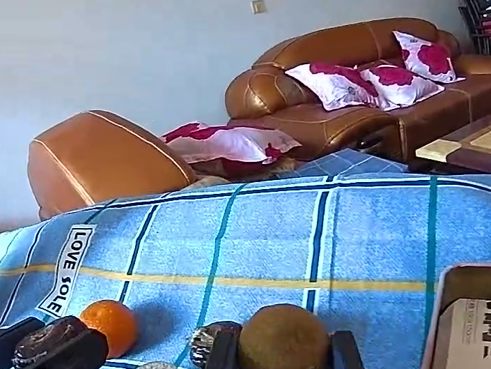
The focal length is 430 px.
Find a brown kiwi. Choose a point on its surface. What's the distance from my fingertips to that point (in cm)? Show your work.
Where the fingertips would meet: pixel (282, 350), depth ≈ 12.9 cm
Brown kiwi: pixel (282, 365), depth ≈ 10.7 cm
Forward = object depth − fingertip depth = 10.7 − 12.9 = -2.2 cm
Right of the fingertips ≈ 0.0 cm
Down from the fingertips ≈ -0.2 cm
Straight-line distance = √(forward² + right² + down²) = √((-2.2)² + 0.0² + (-0.2)²) = 2.2 cm
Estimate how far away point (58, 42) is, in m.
1.872
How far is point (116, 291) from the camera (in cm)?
33.8
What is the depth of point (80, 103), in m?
2.037
